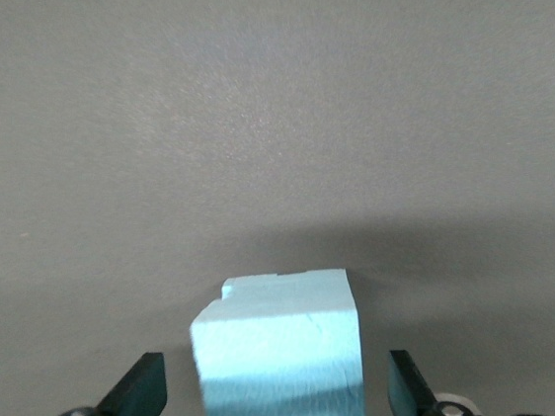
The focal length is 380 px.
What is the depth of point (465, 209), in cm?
18.1
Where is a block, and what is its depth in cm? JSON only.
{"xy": [276, 345], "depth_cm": 12.7}
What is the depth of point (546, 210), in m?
0.181
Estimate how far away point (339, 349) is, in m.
0.126
